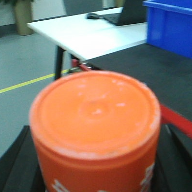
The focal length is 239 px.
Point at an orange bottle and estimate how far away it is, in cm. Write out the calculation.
Pixel: (94, 132)
Edges: (31, 135), (158, 135)
Size in the image = 158 - 31 = 127 px
Real size ≈ 4.3 cm
Depth = focal length * real size / size in the image = 239 * 4.3 / 127 = 8.1 cm
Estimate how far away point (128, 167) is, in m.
0.076
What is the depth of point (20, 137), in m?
0.104
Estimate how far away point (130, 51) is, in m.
1.028
